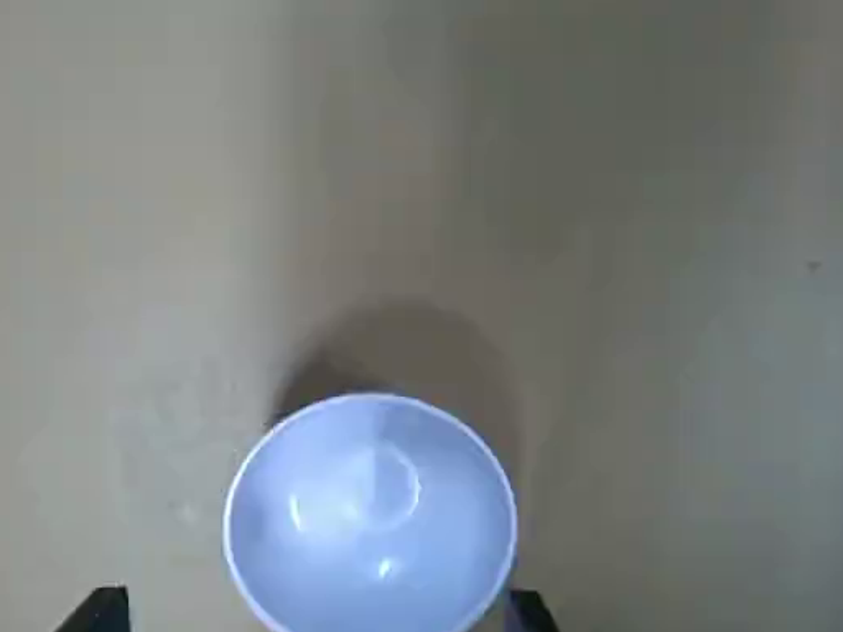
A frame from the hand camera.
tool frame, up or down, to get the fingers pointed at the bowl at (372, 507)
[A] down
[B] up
[A] down
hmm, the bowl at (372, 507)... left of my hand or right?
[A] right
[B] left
[A] right
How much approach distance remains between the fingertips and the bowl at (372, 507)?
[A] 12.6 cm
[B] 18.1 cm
[B] 18.1 cm
